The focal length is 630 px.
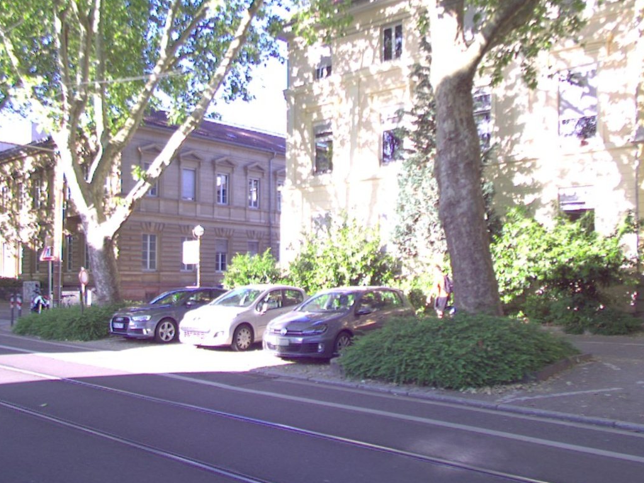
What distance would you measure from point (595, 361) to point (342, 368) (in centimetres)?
487

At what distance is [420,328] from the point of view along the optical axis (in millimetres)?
10903

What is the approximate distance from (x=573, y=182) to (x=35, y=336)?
55.9 ft

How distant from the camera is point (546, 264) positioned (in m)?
17.1

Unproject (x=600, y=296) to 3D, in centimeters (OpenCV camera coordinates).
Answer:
(806, 157, 1878)

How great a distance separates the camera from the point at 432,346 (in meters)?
10.4

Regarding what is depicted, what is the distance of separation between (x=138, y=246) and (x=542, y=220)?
919 inches

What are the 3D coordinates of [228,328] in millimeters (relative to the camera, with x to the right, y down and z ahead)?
(-2083, 1865, 13760)

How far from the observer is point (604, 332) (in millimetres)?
16485

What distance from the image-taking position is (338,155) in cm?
2662

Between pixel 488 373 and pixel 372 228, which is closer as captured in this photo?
pixel 488 373

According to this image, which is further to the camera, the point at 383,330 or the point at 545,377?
the point at 383,330

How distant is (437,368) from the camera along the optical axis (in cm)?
984

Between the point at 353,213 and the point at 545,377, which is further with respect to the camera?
the point at 353,213

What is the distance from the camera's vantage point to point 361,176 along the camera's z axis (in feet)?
84.9

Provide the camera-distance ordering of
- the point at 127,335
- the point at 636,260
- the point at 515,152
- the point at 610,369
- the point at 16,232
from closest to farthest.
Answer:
the point at 610,369
the point at 127,335
the point at 636,260
the point at 515,152
the point at 16,232

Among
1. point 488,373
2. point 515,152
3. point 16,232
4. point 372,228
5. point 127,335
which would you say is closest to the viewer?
point 488,373

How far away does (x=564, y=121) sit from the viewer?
21.3 m

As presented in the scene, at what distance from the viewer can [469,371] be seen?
9.53 meters

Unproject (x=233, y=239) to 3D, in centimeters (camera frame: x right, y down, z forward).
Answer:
(-591, -12, 4129)

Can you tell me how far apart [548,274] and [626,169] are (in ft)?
16.0

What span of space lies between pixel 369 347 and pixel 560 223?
41.6 feet

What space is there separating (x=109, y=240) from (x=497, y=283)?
11.6m
